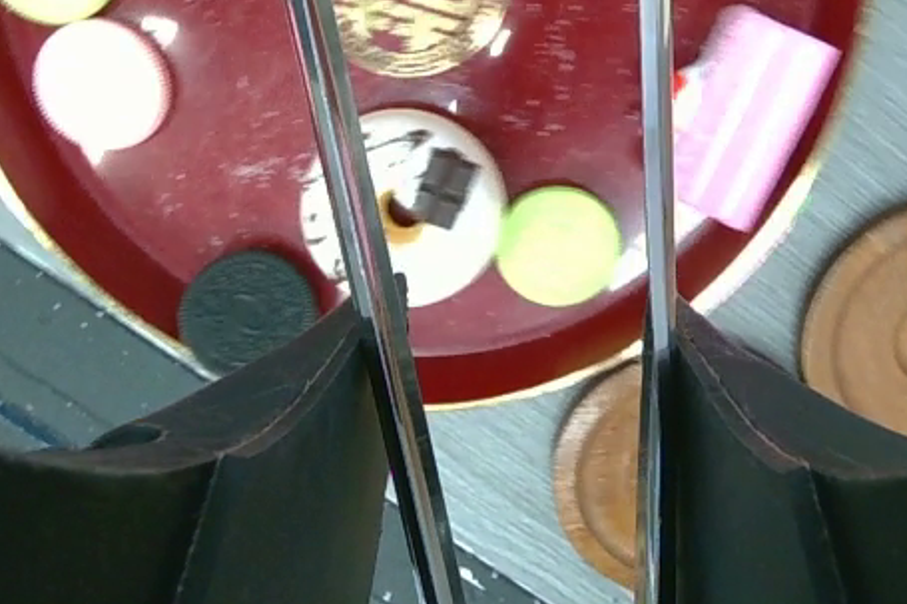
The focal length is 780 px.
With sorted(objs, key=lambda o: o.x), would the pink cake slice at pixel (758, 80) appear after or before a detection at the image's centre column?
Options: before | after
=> after
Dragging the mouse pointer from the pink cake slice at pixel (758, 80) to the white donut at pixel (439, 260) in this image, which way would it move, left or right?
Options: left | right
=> left
